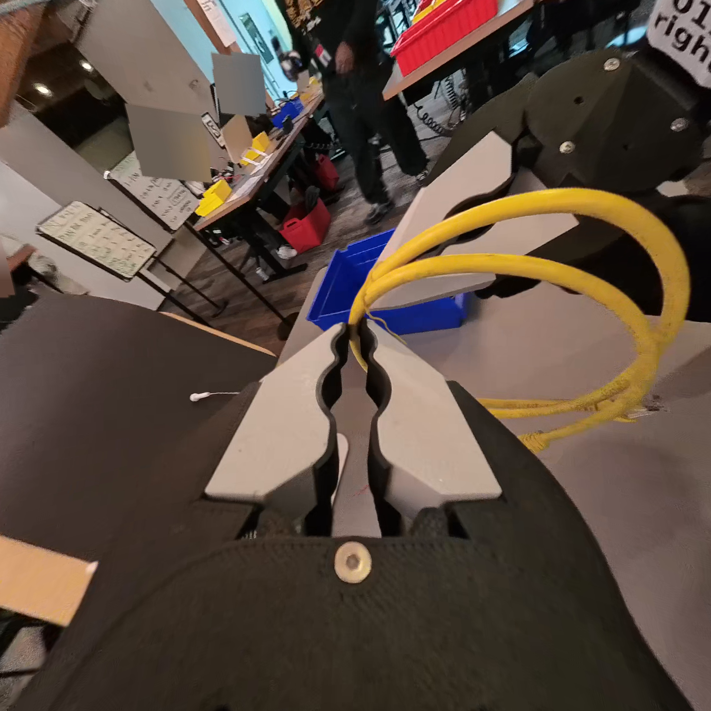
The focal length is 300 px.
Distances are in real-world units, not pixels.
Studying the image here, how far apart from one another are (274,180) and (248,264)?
131.5cm

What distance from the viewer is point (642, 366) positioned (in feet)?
0.370

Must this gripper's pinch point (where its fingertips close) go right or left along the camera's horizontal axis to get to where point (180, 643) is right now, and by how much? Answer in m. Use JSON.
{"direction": "left", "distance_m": 0.024}

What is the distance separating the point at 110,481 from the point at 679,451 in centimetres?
60.1

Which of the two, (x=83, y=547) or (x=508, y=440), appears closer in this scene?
(x=508, y=440)

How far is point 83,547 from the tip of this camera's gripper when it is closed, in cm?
39.0

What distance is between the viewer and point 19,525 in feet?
1.010

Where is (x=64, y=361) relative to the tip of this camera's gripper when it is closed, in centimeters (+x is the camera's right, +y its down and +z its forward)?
(-39.3, 2.3, 25.1)

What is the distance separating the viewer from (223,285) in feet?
11.529

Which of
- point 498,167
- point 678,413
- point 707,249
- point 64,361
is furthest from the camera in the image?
point 64,361

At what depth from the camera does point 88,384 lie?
15.14 inches

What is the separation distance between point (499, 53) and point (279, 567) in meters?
2.645

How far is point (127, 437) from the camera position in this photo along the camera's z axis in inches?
14.23

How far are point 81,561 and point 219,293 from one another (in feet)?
11.504

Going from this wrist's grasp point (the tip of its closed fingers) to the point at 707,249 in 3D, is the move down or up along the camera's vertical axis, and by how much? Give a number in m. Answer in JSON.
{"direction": "up", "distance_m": 0.042}

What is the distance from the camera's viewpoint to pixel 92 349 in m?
0.408

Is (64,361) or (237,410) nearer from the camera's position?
(237,410)

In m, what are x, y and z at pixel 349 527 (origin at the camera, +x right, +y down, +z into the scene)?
(-0.009, 0.245, 0.424)

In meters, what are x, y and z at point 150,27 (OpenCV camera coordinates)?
(-3.271, -5.227, 4.760)

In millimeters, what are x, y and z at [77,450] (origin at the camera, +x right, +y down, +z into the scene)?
(-324, 110, 348)

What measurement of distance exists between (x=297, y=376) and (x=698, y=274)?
0.237 metres

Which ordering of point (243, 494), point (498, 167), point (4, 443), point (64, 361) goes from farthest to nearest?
point (64, 361), point (4, 443), point (498, 167), point (243, 494)

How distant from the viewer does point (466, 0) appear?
43.46 inches

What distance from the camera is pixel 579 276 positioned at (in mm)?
90

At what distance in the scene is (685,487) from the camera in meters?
0.279

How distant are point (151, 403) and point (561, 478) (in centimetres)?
49.8

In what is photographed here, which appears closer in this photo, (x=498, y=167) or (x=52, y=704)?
(x=52, y=704)
